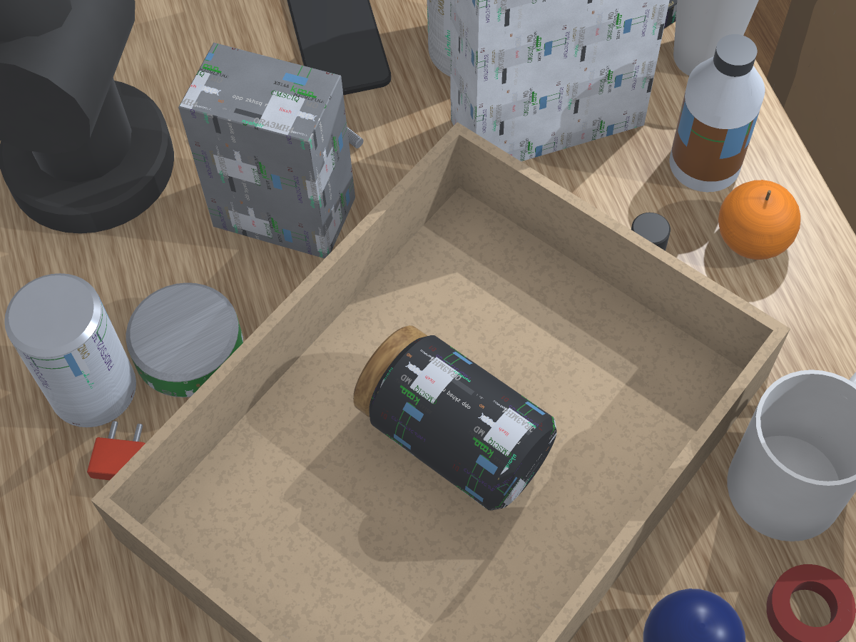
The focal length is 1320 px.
- Along the viewing direction, how far away is the jar @ (454, 416)? [mm] Digits only.
= 902
- How big is the jar @ (454, 416) along its longest side? [mm] Digits only.
= 143
- Give your best guess for how wide the jar @ (454, 416) is. [mm] Digits only.
= 77
